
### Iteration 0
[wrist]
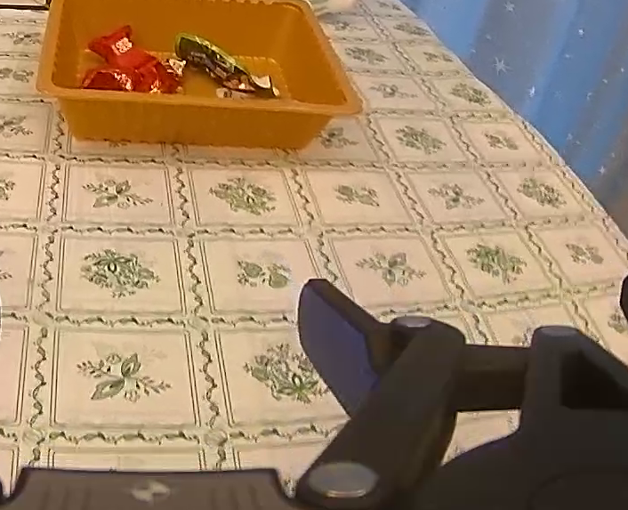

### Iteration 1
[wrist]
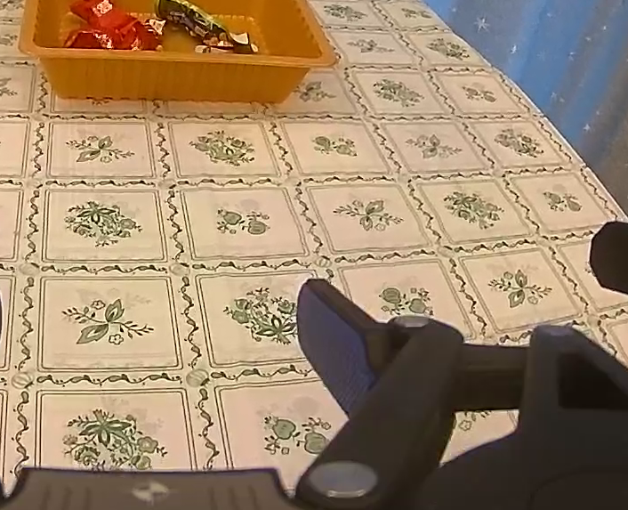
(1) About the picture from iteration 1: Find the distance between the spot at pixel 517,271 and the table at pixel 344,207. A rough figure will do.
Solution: 15 cm
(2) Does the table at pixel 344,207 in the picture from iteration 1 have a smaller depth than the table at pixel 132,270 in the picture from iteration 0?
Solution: no
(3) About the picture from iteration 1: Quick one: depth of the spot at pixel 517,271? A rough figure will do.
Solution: 51 cm
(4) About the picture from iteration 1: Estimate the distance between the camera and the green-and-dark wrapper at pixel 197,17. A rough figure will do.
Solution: 63 cm
